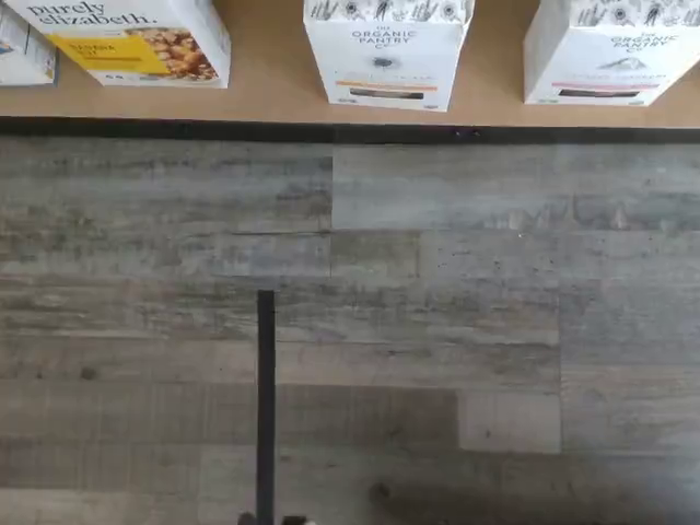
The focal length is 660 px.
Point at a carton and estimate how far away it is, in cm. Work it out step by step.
Location: (385, 54)
Opposite edges: (315, 55), (458, 55)
Apparent size = 458 - 315 = 143 px
True size ≈ 11.8 cm
Depth = focal length * true size / apparent size = 660 * 11.8 / 143 = 54.5 cm
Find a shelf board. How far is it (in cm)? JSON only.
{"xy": [276, 82], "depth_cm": 67.4}
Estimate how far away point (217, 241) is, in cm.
73.8
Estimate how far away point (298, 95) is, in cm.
67.2
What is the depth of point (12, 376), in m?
0.740
